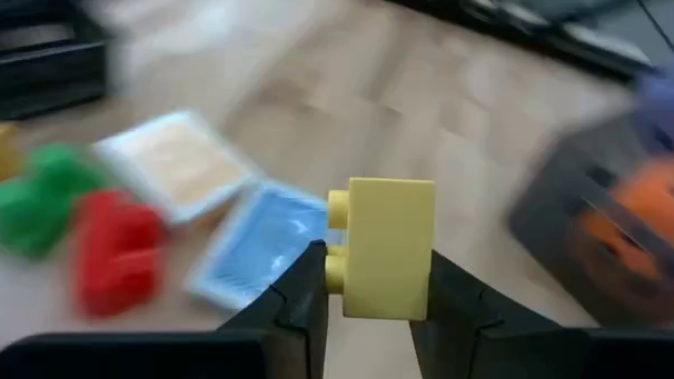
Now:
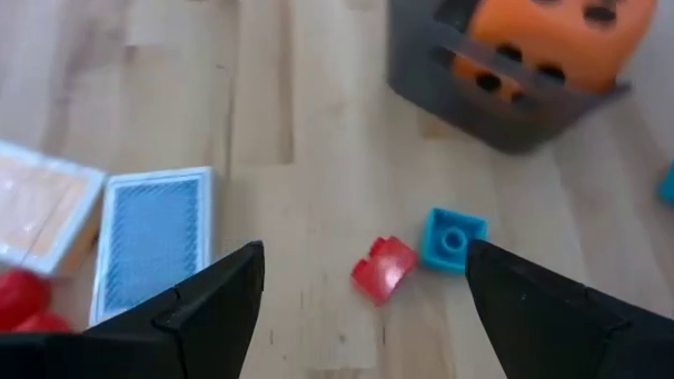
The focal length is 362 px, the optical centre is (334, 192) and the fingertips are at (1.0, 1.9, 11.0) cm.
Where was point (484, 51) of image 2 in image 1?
[632, 218]
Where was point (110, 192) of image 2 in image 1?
[258, 192]
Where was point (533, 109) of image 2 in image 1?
[647, 293]
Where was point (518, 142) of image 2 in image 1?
[614, 320]
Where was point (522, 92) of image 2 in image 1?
[650, 272]
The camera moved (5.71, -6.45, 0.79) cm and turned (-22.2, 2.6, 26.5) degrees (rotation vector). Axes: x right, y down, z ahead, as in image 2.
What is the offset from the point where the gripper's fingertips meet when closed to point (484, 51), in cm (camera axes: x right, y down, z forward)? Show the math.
Match in image 1: (632, 218)
Lens distortion: small
With the camera's turn undone = (632, 218) rotated by (22.2, -2.6, -26.5) degrees = (586, -69)
Disparity in y = -69 − 51 = -120 px
Pixels from centre = -69 − 192 = -261 px
Depth = (focal length × move down − pixels from centre × move ahead) ÷ disparity = (362 × (-6.45) − (-261) × 0.79) ÷ (-120) = (-2334.9 − (-206.19)) ÷ (-120) = -2128.71 ÷ (-120) = 17.7 cm
Right of the camera = (x − centre x) × depth ÷ focal length = (484 − 334) × 17.7 ÷ 362 = 7.3 cm
Down from the camera = (y − centre y) × depth ÷ focal length = (51 − 192) × 17.7 ÷ 362 = -6.9 cm
From the fingertips = (right, down, depth) − fingertips = (7.3, -6.9, 17.7) − (1.0, 1.9, 11.0) = (6.3, -8.8, 6.7) cm
Would the fingertips close on that exact spot? no
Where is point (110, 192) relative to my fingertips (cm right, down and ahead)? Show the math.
Match in image 1: (258, 192)
Lens distortion: small
With the camera's turn undone = (258, 192) rotated by (22.2, -2.6, -26.5) degrees = (211, 91)
Disparity in x = 211 − 110 = 101 px
Pixels from centre = 211 − 334 = -123 px
Depth = (focal length × move right − pixels from centre × move ahead) ÷ disparity = (362 × 5.71 − (-123) × 0.79) ÷ 101 = (2067.02 − (-97.17)) ÷ 101 = 2164.19 ÷ 101 = 21.4 cm
Right of the camera ≈ -13.4 cm
Down from the camera ≈ 0.0 cm
From the fingertips = (right, down, depth) − fingertips = (-13.4, 0.0, 21.4) − (1.0, 1.9, 11.0) = (-14.4, -1.9, 10.4) cm
Would the fingertips close on that exact spot? no
